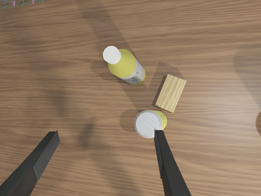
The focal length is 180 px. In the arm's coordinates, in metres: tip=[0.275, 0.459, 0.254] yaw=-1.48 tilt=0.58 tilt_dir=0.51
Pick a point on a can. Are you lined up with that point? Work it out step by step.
Can: at (149, 123)
Going straight down, the gripper lands at: (150, 121)
Error right in the image ≈ -0.001 m
Error up in the image ≈ -0.003 m
Image right, in the arm's axes = (cos(yaw), sin(yaw)) = (cos(-1.48), sin(-1.48)) = (0.091, -0.996)
Image up, in the arm's axes = (-sin(yaw), cos(yaw)) = (0.996, 0.091)
Move = error right × image right + error up × image up = -0.001 × (0.091, -0.996) + (-0.003) × (0.996, 0.091) = (-0.003, 0.001) m
New position = tip + move = (0.275, 0.459) + (-0.003, 0.001) = (0.272, 0.460) m
Distance to move = √((-0.003)² + 0.001²) = 0.003 m
Lined up (within 0.02 m)? 0.003 < 0.02, so yes
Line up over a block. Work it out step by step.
Block: at (170, 93)
Going straight down, the gripper lands at: (150, 121)
Error right in the image ≈ 0.033 m
Error up in the image ≈ 0.063 m
Image right, in the arm's axes = (cos(yaw), sin(yaw)) = (cos(-1.48), sin(-1.48)) = (0.091, -0.996)
Image up, in the arm's axes = (-sin(yaw), cos(yaw)) = (0.996, 0.091)
Move = error right × image right + error up × image up = 0.033 × (0.091, -0.996) + 0.063 × (0.996, 0.091) = (0.066, -0.027) m
New position = tip + move = (0.275, 0.459) + (0.066, -0.027) = (0.341, 0.432) m
Distance to move = √(0.066² + (-0.027)²) = 0.071 m
Lined up already (within 0.02 m)? 0.071 ≥ 0.02, so no
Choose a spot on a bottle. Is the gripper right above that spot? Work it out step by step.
Bottle: at (124, 65)
Going straight down, the gripper lands at: (150, 121)
Error right in the image ≈ -0.046 m
Error up in the image ≈ 0.109 m
Image right, in the arm's axes = (cos(yaw), sin(yaw)) = (cos(-1.48), sin(-1.48)) = (0.091, -0.996)
Image up, in the arm's axes = (-sin(yaw), cos(yaw)) = (0.996, 0.091)
Move = error right × image right + error up × image up = -0.046 × (0.091, -0.996) + 0.109 × (0.996, 0.091) = (0.104, 0.056) m
New position = tip + move = (0.275, 0.459) + (0.104, 0.056) = (0.379, 0.515) m
Distance to move = √(0.104² + 0.056²) = 0.118 m
Lined up (within 0.02 m)? 0.118 ≥ 0.02, so no
